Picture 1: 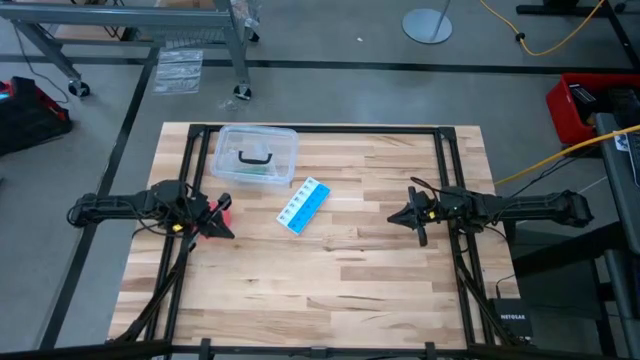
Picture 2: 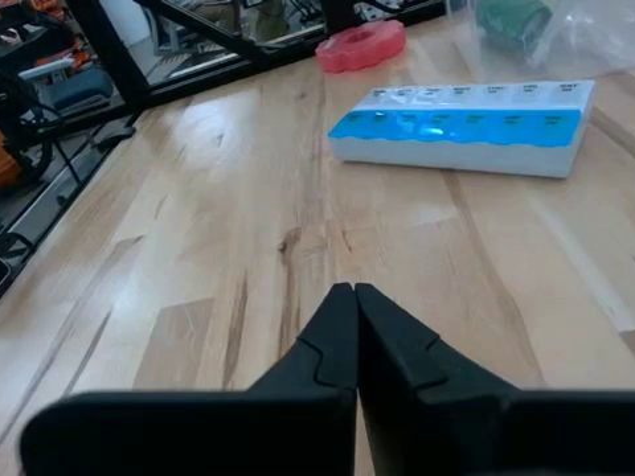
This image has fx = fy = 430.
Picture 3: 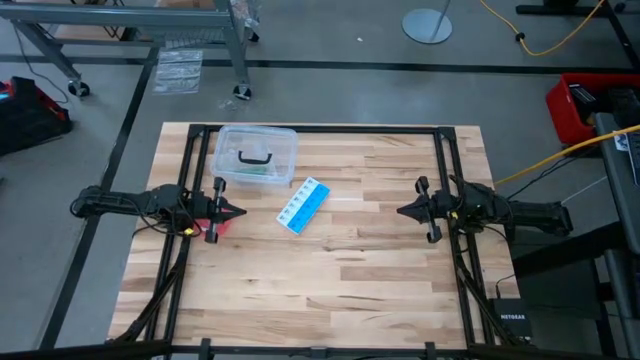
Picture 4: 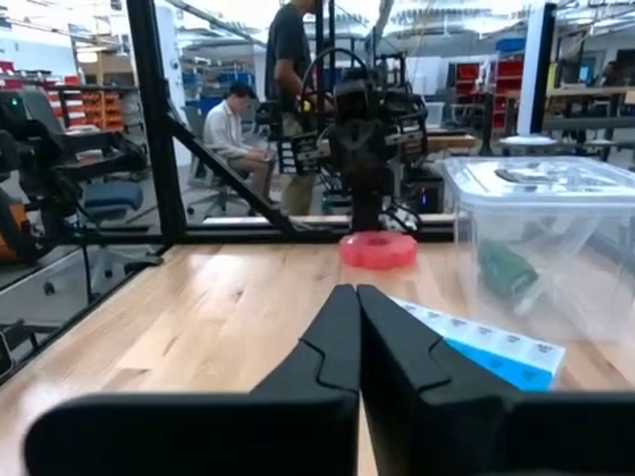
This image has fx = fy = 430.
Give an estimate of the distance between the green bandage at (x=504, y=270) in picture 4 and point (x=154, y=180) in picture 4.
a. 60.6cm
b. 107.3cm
a.
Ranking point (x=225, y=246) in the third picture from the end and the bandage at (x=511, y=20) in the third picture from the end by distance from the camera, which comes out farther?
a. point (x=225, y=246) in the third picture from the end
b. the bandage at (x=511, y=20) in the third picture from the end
b.
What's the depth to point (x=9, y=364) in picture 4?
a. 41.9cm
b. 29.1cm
a.
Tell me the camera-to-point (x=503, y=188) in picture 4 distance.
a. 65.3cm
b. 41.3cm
b.
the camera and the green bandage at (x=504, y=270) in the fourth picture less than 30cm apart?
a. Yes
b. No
b.
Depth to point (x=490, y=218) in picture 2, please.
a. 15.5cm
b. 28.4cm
b.
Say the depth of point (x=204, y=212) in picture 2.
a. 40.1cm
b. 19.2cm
a.
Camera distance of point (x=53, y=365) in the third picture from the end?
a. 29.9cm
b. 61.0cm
a.
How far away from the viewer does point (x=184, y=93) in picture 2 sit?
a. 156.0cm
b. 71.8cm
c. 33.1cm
b.
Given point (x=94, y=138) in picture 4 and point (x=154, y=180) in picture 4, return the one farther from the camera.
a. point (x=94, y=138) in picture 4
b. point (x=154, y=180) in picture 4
a.
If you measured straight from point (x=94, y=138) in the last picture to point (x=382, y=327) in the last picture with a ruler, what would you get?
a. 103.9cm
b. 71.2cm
a.
